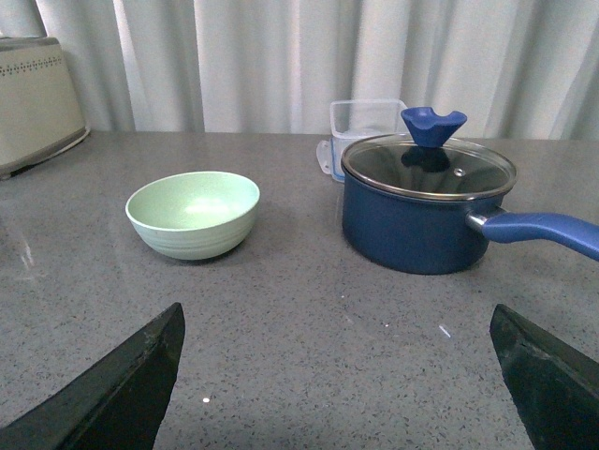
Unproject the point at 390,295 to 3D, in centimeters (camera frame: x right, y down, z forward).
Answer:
(8.3, 6.0, 34.0)

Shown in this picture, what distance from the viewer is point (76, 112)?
2.369 ft

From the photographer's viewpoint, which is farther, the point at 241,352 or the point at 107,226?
the point at 107,226

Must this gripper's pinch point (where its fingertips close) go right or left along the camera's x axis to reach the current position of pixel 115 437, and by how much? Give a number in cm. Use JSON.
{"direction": "left", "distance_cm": 4.3}

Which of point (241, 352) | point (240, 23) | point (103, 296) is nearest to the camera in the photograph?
point (241, 352)

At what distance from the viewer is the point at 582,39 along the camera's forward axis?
0.65 meters

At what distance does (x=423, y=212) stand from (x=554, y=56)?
0.60m

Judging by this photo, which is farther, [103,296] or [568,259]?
[568,259]

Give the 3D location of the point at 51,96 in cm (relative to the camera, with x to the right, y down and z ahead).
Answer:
(-44.2, -23.7, 65.5)

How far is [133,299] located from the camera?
33.5cm

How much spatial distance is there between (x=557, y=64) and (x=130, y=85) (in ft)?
2.69

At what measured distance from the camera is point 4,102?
22.07 inches

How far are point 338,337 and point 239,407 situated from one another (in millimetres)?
94

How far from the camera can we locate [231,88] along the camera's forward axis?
29.05 inches

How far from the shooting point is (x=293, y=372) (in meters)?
0.27

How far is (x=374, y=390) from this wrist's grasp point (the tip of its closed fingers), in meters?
0.18

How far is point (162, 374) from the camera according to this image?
0.09 meters

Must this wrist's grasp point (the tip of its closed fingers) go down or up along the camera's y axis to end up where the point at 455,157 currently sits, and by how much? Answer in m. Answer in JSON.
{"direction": "up", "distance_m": 0.097}

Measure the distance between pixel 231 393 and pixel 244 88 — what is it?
0.64 m

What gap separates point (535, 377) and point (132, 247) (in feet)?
1.32

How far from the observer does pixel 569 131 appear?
2.487 feet

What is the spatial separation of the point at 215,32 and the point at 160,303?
0.55 metres

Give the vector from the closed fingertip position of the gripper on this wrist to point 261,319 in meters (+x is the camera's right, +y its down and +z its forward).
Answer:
(-0.040, 0.053, 0.214)

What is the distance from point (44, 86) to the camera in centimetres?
63.7

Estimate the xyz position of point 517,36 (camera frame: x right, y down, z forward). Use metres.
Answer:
(0.394, -0.351, 0.670)

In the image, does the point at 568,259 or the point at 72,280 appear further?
the point at 568,259

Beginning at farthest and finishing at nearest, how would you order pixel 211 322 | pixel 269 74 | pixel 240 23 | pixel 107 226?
pixel 269 74 → pixel 240 23 → pixel 107 226 → pixel 211 322
